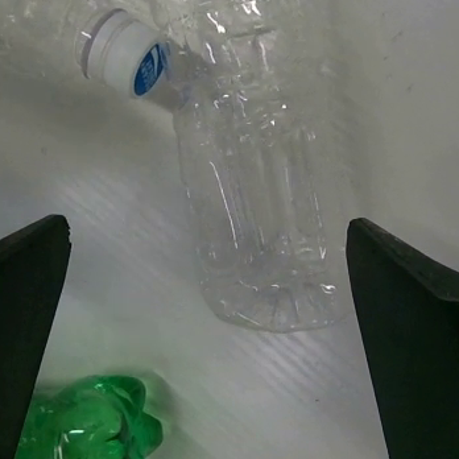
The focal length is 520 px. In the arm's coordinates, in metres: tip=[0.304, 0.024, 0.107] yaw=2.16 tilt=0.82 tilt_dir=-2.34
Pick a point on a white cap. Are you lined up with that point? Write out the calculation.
White cap: pixel (127, 54)
Going straight down, the gripper lands at: (258, 189)
Gap right in the image ~ -0.046 m
Gap up in the image ~ 0.057 m
Image right, in the arm's axes = (cos(yaw), sin(yaw)) = (cos(2.16), sin(2.16)) = (-0.556, 0.831)
Image up, in the arm's axes = (-sin(yaw), cos(yaw)) = (-0.831, -0.556)
Move = gap right * image right + gap up * image up = -0.046 * (-0.556, 0.831) + 0.057 * (-0.831, -0.556) = (-0.022, -0.070) m
New position = tip + move = (0.304, 0.024) + (-0.022, -0.070) = (0.282, -0.046) m
Distance to move = sqrt((-0.022)**2 + (-0.070)**2) = 0.073 m
Lined up (within 0.02 m)? 0.073 >= 0.02, so no
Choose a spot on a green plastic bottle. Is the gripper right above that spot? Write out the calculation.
Green plastic bottle: pixel (89, 433)
Going straight down, the gripper lands at: (258, 189)
Gap right in the image ~ -0.068 m
Gap up in the image ~ -0.106 m
Image right, in the arm's axes = (cos(yaw), sin(yaw)) = (cos(2.16), sin(2.16)) = (-0.556, 0.831)
Image up, in the arm's axes = (-sin(yaw), cos(yaw)) = (-0.831, -0.556)
Move = gap right * image right + gap up * image up = -0.068 * (-0.556, 0.831) + (-0.106) * (-0.831, -0.556) = (0.126, 0.002) m
New position = tip + move = (0.304, 0.024) + (0.126, 0.002) = (0.430, 0.026) m
Distance to move = sqrt(0.126**2 + 0.002**2) = 0.126 m
Lined up (within 0.02 m)? 0.126 >= 0.02, so no
